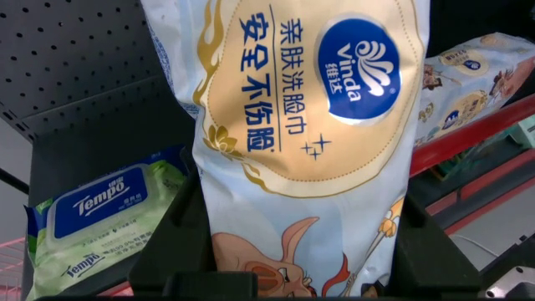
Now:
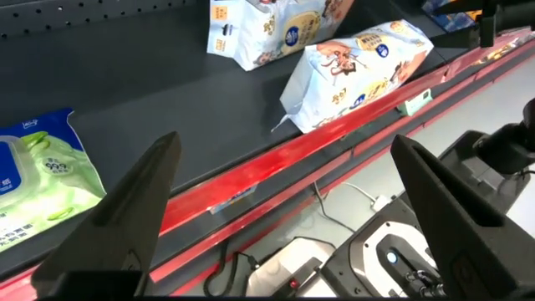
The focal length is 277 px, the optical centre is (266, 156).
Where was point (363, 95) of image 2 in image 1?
[456, 112]
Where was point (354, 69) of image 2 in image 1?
[439, 84]
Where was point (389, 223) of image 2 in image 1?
[521, 269]
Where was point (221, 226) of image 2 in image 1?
hidden
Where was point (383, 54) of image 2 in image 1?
[474, 67]
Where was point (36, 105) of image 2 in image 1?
[159, 146]
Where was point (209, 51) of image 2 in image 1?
hidden
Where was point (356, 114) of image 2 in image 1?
[452, 136]
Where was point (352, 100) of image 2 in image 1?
[442, 118]
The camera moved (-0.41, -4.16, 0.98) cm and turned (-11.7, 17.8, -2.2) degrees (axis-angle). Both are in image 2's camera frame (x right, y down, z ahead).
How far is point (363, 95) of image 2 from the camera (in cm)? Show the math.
Match in image 1: (456, 112)
Lens distortion: small
Without the rotation = (456, 112) rotated by (11.7, -17.8, 2.2) degrees = (357, 67)
Parallax in y = 67 - 95 = -28 px
Pixels from centre = 67 - 156 = -89 px
Depth = (focal length * move down - pixels from centre * move ahead) / parallax = (277 * (-4.16) - (-89) * 0.98) / (-28) = (-1152.32 - (-87.22)) / (-28) = -1065.1 / (-28) = 38.0 cm
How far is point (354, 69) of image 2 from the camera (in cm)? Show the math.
Match in image 1: (439, 84)
Lens distortion: small
Without the rotation = (439, 84) rotated by (11.7, -17.8, 2.2) degrees = (347, 38)
Parallax in y = 38 - 69 = -31 px
Pixels from centre = 38 - 156 = -118 px
Depth = (focal length * move down - pixels from centre * move ahead) / parallax = (277 * (-4.16) - (-118) * 0.98) / (-31) = (-1152.32 - (-115.64)) / (-31) = -1036.68 / (-31) = 33.4 cm
